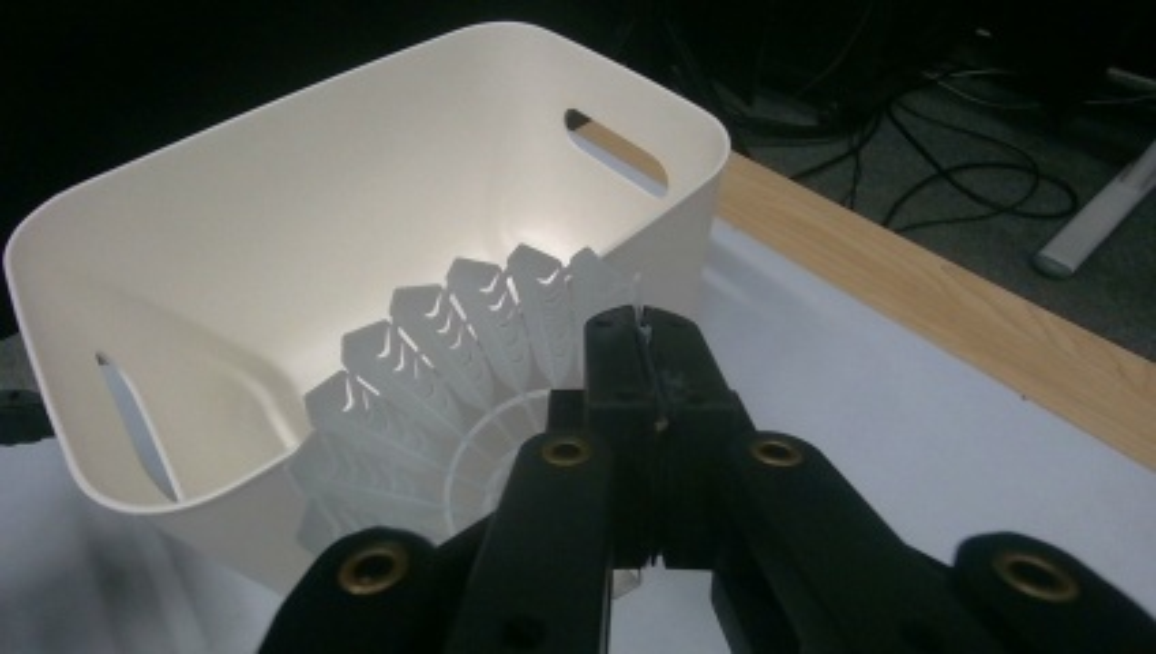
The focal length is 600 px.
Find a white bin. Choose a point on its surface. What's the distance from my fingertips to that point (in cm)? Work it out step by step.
Where the fingertips would meet: pixel (623, 359), depth: about 11.2 cm
White bin: pixel (197, 268), depth: about 29.9 cm
Ahead = object depth - fingertip depth = 29.9 - 11.2 = 18.7 cm
Right of the fingertips: about -20.1 cm
Down from the fingertips: about -3.5 cm
Straight-line distance = sqrt(ahead^2 + right^2 + down^2) = sqrt(18.7^2 + (-20.1)^2 + (-3.5)^2) = 27.7 cm
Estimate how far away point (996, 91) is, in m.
1.615
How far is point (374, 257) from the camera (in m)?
0.370
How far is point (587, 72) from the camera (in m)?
0.306
